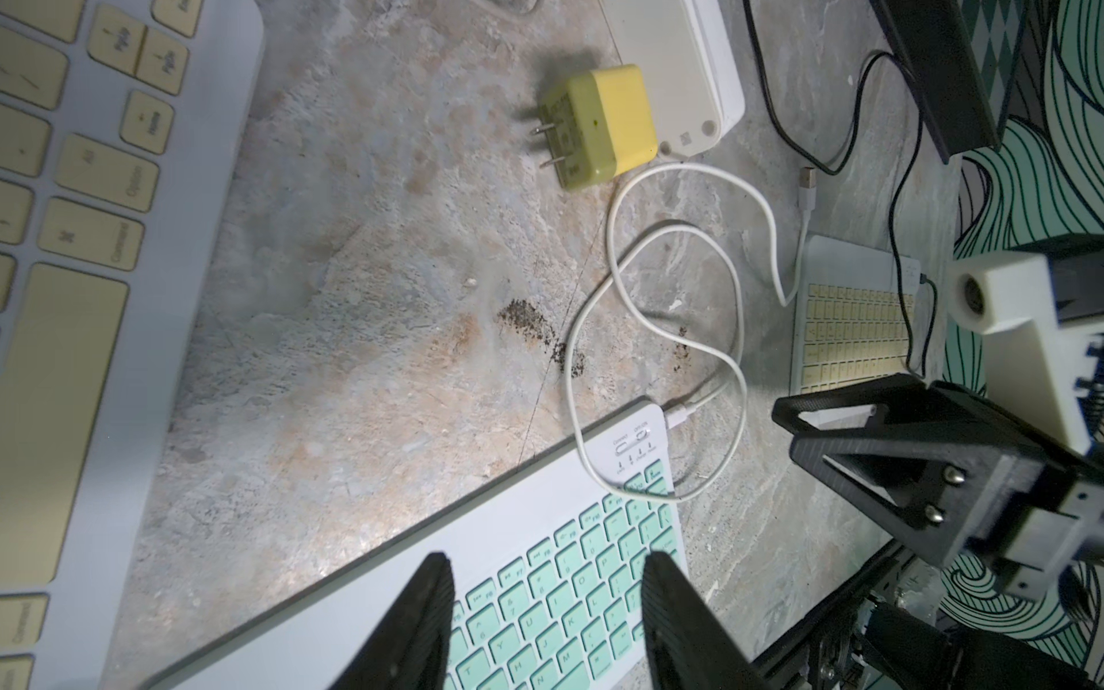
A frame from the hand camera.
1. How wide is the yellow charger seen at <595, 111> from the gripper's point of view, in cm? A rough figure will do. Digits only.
5
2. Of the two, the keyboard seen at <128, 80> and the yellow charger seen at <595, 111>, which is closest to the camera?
keyboard
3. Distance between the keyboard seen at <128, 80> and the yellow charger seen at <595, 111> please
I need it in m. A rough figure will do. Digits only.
0.16
